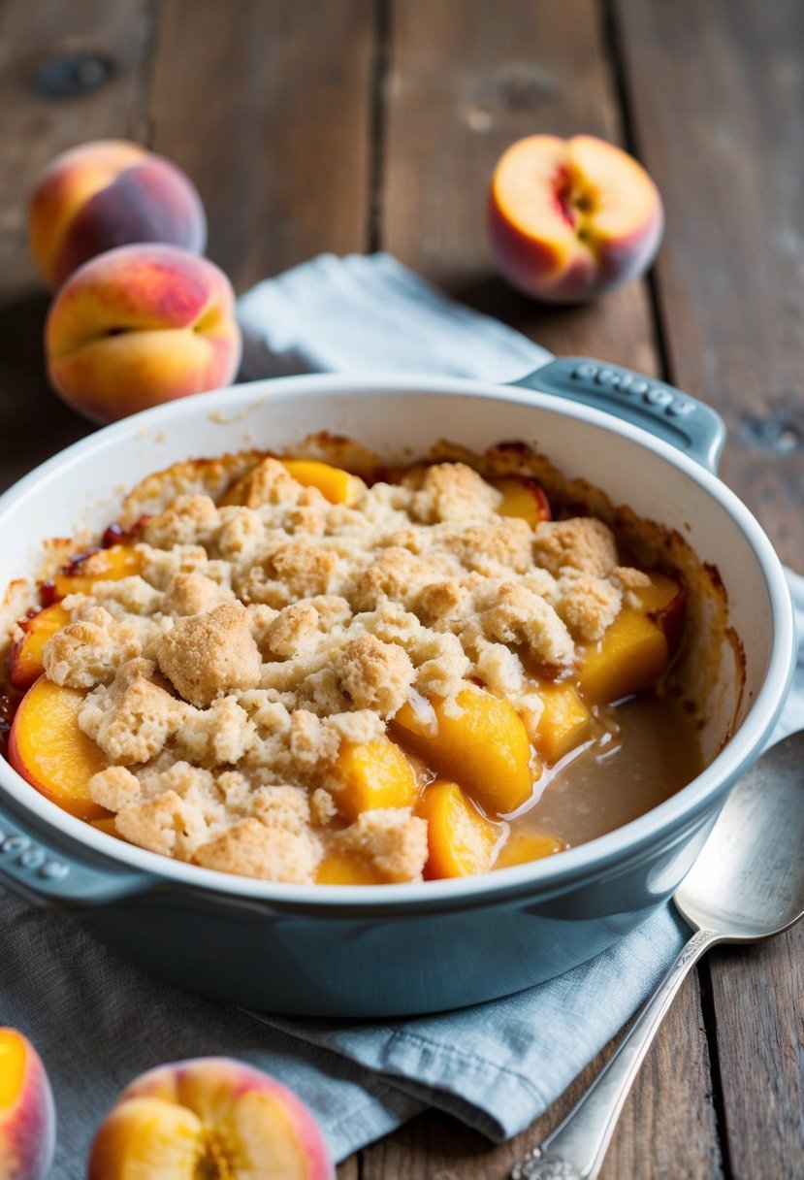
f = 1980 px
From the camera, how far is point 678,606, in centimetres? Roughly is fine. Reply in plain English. Looks like 61 cm.
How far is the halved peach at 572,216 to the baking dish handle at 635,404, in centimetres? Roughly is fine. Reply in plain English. roughly 17 cm
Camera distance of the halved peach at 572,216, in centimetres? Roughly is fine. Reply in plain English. I'd estimate 78 cm.
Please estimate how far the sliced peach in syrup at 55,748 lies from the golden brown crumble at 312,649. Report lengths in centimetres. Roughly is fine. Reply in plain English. That's roughly 8 cm.
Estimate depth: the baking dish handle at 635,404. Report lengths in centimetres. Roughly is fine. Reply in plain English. Roughly 64 cm.
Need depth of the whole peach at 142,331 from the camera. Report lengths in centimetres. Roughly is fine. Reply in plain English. About 69 cm.
